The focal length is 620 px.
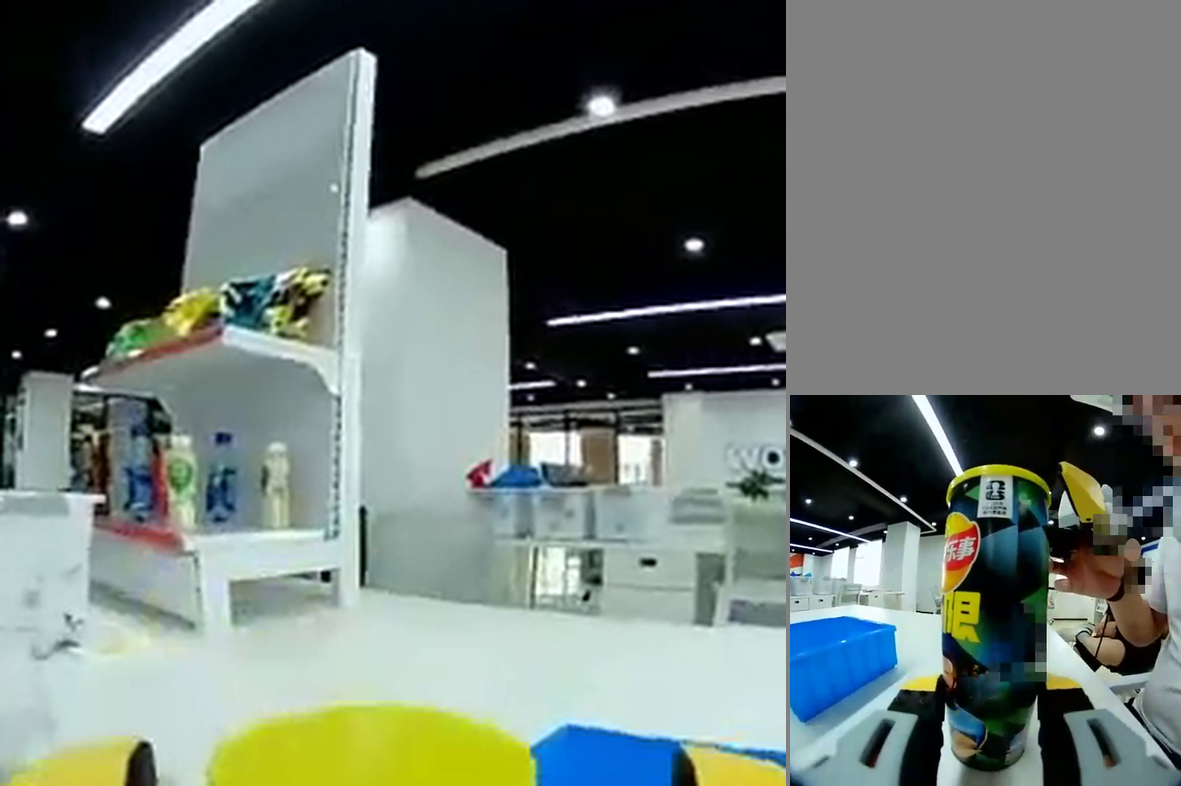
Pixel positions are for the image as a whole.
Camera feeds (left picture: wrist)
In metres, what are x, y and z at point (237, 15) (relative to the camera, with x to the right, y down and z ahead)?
(-0.529, -1.277, 1.769)

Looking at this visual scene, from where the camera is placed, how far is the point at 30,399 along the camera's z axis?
6065 mm

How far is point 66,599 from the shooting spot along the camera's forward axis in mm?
938

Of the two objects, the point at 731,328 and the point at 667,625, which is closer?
the point at 667,625

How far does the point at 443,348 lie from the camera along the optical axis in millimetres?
3299

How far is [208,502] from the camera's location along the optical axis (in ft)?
4.580

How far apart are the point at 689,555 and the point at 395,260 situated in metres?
2.011

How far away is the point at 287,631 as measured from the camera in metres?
1.016

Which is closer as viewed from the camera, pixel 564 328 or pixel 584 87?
pixel 584 87

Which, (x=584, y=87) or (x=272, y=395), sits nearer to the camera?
(x=272, y=395)

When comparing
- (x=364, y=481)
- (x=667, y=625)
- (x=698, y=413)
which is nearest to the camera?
(x=667, y=625)

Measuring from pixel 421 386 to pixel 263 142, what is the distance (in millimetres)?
1747

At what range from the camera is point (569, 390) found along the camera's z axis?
17.779 feet

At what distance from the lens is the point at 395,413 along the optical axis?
3.047 m

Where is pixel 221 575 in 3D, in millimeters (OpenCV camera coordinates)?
(-295, 308, 1005)

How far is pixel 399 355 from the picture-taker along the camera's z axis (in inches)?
121.24

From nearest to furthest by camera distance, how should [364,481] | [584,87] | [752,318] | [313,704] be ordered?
[313,704]
[584,87]
[364,481]
[752,318]

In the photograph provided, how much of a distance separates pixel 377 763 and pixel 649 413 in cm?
577.3

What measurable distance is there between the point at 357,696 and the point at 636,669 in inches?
15.30

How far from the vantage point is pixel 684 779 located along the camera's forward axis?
8.1 centimetres

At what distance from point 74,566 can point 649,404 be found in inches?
209.58

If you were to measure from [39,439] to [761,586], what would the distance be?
6678 mm

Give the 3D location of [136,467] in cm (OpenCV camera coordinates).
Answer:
(-53.8, 14.5, 122.2)
